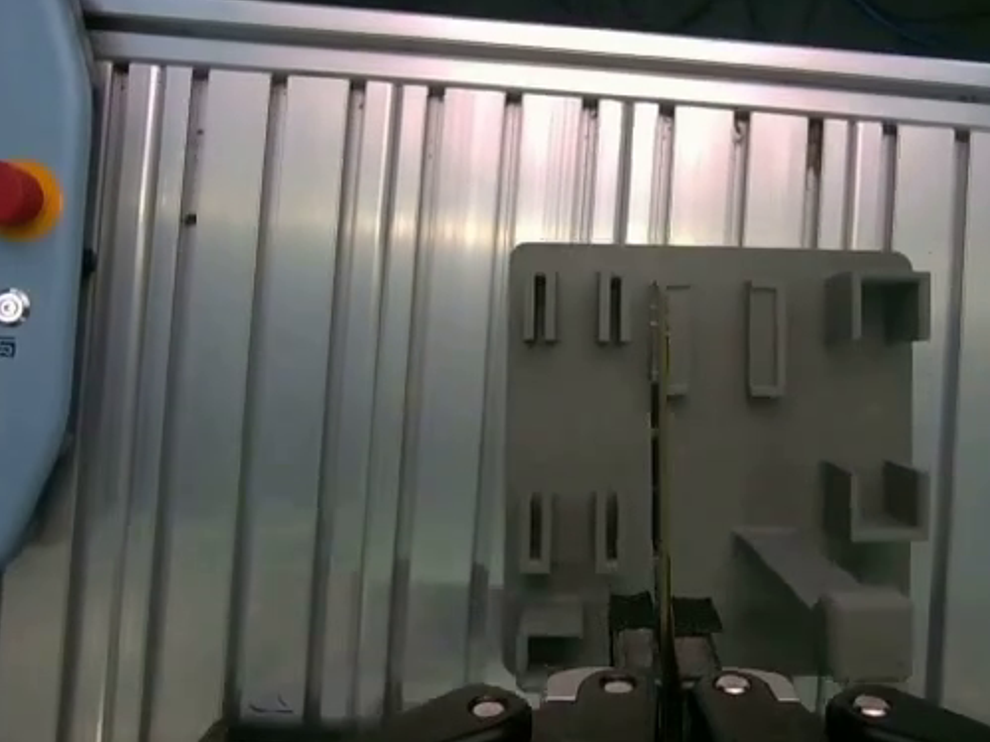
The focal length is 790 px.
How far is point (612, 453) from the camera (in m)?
0.394
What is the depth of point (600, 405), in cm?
39.4
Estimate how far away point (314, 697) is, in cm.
39.1
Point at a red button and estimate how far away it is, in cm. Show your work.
Position in the image: (8, 193)
Edges: (10, 163), (10, 225)
Apparent size = 225 - 163 = 62 px
True size ~ 2.7 cm
Distance = focal length * true size / apparent size = 790 * 2.7 / 62 = 34.4 cm
